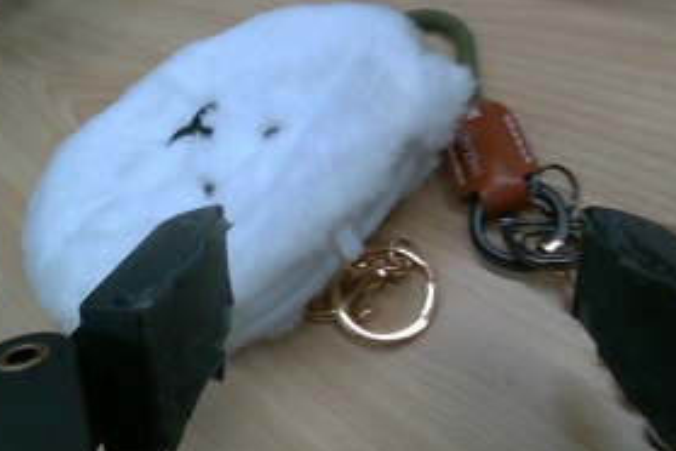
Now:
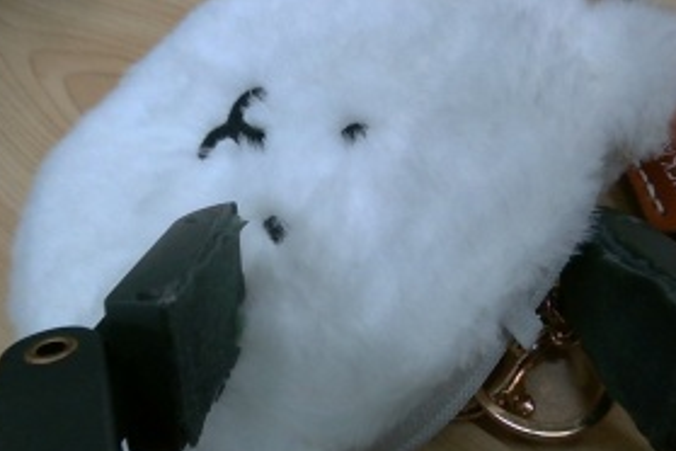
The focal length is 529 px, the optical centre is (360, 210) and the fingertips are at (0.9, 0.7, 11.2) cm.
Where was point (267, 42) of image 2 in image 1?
[223, 73]
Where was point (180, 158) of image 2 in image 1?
[153, 144]
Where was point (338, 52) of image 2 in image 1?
[267, 80]
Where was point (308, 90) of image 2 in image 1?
[245, 104]
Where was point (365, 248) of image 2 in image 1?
[260, 193]
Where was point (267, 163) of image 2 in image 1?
[211, 148]
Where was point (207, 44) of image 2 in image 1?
[180, 77]
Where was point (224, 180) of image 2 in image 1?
[181, 158]
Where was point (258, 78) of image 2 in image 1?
[213, 96]
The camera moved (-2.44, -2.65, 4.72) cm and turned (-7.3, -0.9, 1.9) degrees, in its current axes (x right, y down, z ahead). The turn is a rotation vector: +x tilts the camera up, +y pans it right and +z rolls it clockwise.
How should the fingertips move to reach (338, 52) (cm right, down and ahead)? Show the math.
Match in image 1: (267, 80)
Lens distortion: small
Without the rotation = (267, 80) rotated by (7.3, 0.9, -1.9) degrees = (266, 9)
Disparity in x = 266 - 338 = -72 px
Pixels from centre = 266 - 360 = -94 px
Depth = (focal length * move right - pixels from centre * move ahead) / disparity = (529 * (-2.44) - (-94) * 4.72) / (-72) = (-1290.76 - (-443.68)) / (-72) = -847.08 / (-72) = 11.8 cm
Right of the camera = (x - centre x) * depth / focal length = (338 - 360) * 11.8 / 529 = -0.5 cm
Down from the camera = (y - centre y) * depth / focal length = (52 - 210) * 11.8 / 529 = -3.5 cm
From the fingertips = (right, down, depth) - fingertips = (-0.5, -3.5, 11.8) - (0.9, 0.7, 11.2) = (-1.4, -4.2, 0.6) cm
Between the fingers? no
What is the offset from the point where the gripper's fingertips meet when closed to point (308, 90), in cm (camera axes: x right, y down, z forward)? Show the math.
Match in image 1: (245, 104)
Lens distortion: small
Without the rotation = (245, 104) rotated by (7.3, 0.9, -1.9) degrees = (245, 36)
Disparity in x = 245 - 308 = -63 px
Pixels from centre = 245 - 360 = -115 px
Depth = (focal length * move right - pixels from centre * move ahead) / disparity = (529 * (-2.44) - (-115) * 4.72) / (-63) = (-1290.76 - (-542.8)) / (-63) = -747.96 / (-63) = 11.9 cm
Right of the camera = (x - centre x) * depth / focal length = (308 - 360) * 11.9 / 529 = -1.2 cm
Down from the camera = (y - centre y) * depth / focal length = (90 - 210) * 11.9 / 529 = -2.7 cm
From the fingertips = (right, down, depth) - fingertips = (-1.2, -2.7, 11.9) - (0.9, 0.7, 11.2) = (-2.1, -3.4, 0.7) cm
Between the fingers? no
